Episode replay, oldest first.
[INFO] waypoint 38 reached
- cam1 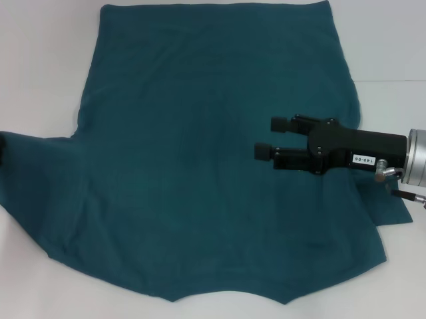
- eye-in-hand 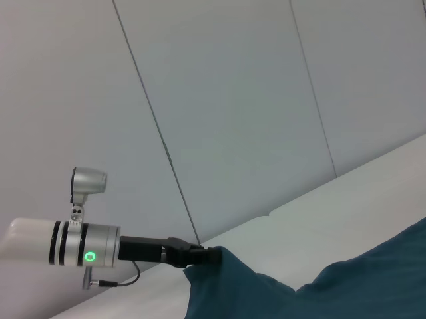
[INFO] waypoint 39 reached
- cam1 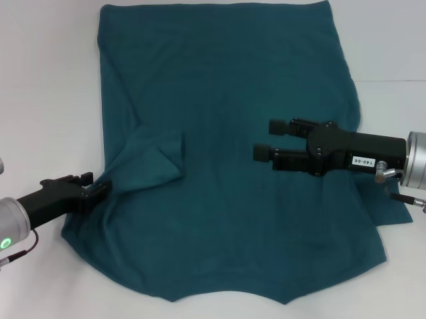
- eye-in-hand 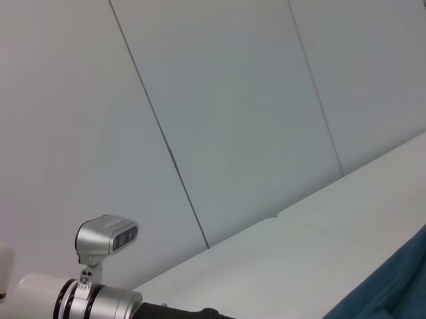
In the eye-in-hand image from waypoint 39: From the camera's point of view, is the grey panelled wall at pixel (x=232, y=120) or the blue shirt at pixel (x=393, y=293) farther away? the grey panelled wall
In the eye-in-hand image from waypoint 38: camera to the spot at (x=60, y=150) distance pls about 75.2 cm
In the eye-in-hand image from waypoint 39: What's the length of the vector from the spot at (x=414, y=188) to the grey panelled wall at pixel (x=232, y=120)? about 37.8 cm
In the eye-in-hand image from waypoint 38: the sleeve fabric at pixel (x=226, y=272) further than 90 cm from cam nope
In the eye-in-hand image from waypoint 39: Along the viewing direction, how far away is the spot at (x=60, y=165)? about 75.3 cm
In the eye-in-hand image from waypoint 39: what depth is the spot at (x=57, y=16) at about 72.6 cm
